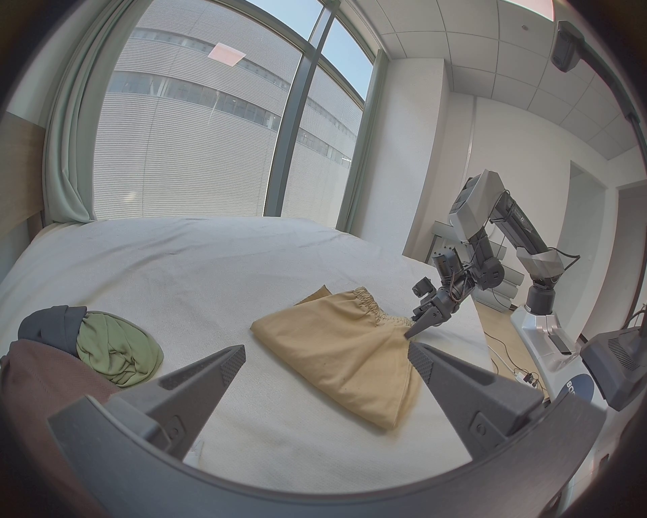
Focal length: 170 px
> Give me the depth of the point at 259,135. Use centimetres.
116.2 centimetres
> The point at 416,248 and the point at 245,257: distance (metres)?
2.459 metres
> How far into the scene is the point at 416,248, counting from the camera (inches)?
93.8 inches
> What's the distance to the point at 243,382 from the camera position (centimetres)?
18.4 centimetres
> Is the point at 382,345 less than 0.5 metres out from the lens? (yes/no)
Yes
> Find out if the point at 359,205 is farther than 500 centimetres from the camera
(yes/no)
No
